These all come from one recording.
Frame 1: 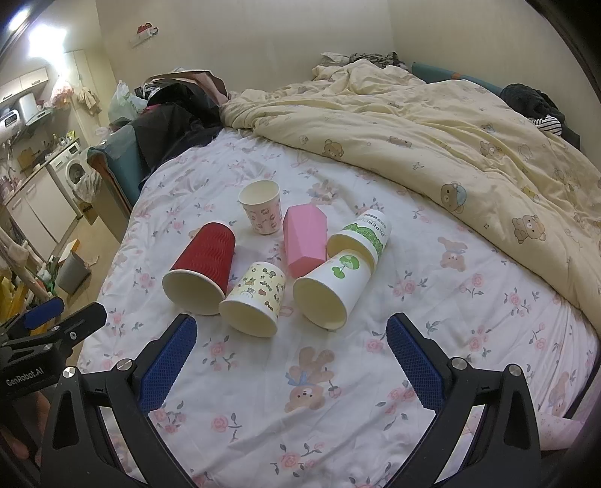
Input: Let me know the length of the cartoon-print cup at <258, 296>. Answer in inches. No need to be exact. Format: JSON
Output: {"estimate_in": 4}
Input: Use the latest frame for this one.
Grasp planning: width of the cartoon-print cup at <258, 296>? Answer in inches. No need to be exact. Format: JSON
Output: {"estimate_in": 2}
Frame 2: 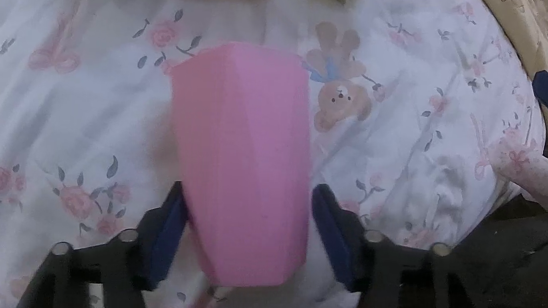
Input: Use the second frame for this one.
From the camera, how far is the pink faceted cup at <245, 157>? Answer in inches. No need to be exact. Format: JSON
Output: {"estimate_in": 3}
